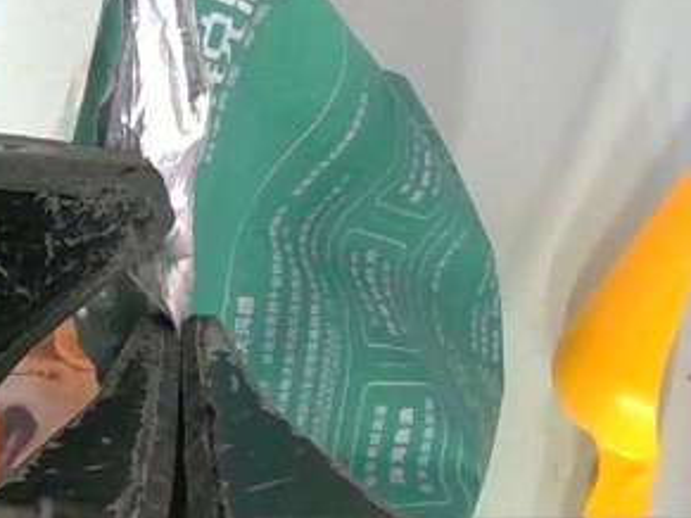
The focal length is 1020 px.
Is the point at (582, 32) nearer the camera than the point at (599, 321), or is it the reverse?
(a) the point at (599, 321) (b) the point at (582, 32)
(a) the point at (599, 321)
Is the point at (1, 8) nearer the camera than the point at (58, 300), or is it the reverse?
(a) the point at (1, 8) (b) the point at (58, 300)
(b) the point at (58, 300)
Is the point at (162, 100) nearer the camera than the point at (459, 36), or is it the reverse?
(a) the point at (459, 36) (b) the point at (162, 100)
(b) the point at (162, 100)
